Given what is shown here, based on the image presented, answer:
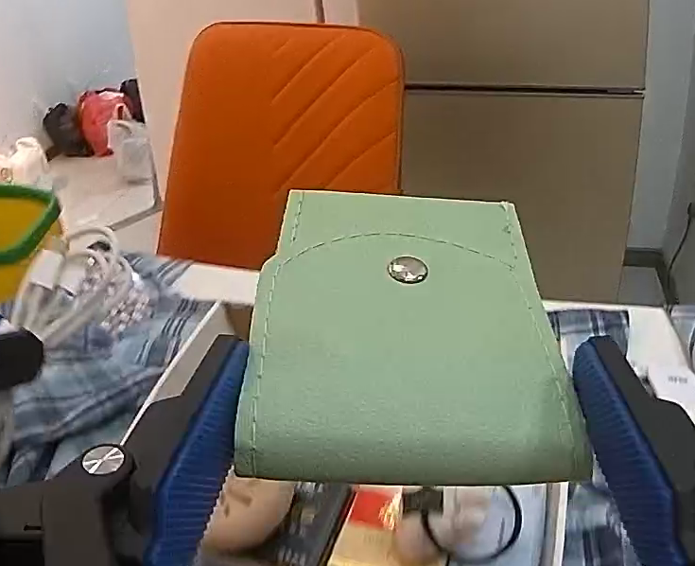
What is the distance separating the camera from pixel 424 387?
0.381 feet

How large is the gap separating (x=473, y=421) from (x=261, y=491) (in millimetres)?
206

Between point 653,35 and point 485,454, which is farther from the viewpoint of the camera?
point 653,35

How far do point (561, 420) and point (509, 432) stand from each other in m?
0.01

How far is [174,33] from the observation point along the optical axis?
1616 mm

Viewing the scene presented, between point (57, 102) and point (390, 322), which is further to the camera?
point (57, 102)

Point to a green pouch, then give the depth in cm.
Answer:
(407,340), 12.5 cm

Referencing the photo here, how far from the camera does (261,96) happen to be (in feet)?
2.19

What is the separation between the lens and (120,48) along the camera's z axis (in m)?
3.10

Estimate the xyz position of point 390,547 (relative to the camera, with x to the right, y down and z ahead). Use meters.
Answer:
(0.018, 0.134, 0.270)

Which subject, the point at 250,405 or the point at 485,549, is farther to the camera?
the point at 485,549

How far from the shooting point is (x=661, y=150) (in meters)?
1.42

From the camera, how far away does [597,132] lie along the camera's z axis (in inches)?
37.15

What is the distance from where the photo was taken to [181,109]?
748 millimetres

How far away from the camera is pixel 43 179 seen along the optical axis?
2.50 m

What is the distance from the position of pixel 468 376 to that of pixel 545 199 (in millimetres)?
1013

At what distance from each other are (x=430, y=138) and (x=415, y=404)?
0.99m

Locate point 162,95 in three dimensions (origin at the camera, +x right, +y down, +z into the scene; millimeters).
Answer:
(-617, -588, 1757)
